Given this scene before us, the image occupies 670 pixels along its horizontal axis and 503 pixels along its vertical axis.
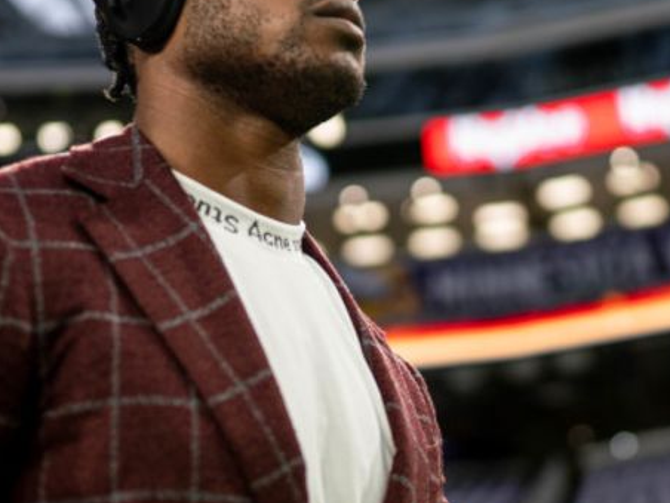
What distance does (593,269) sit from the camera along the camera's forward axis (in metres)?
21.9

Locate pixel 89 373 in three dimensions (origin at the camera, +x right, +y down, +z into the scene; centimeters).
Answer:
(-17, 8, 110)

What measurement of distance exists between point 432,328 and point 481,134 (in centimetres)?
278

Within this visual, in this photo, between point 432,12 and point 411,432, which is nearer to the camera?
point 411,432

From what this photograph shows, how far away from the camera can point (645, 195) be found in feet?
71.6

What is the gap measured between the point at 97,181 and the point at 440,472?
1.42 ft

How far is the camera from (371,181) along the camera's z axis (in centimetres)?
2167

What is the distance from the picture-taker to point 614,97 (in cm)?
2028

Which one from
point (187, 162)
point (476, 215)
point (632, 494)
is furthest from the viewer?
point (476, 215)

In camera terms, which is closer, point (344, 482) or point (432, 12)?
point (344, 482)

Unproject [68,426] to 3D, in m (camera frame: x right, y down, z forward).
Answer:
(-0.18, 0.12, 1.09)

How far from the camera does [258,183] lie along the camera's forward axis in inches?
53.0

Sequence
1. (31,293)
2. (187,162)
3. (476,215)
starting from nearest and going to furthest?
(31,293)
(187,162)
(476,215)

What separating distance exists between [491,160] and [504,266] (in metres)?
1.88

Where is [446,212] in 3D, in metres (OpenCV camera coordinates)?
(1.56, -0.53, 22.54)

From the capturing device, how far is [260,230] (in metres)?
1.34

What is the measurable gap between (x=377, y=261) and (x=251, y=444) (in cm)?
2150

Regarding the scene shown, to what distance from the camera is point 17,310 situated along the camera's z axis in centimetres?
109

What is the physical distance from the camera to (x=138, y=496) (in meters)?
1.08

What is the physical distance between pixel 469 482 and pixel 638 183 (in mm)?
4817

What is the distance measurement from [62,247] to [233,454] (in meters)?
0.19

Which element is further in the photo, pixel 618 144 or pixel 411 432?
pixel 618 144

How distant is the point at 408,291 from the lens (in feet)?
73.8
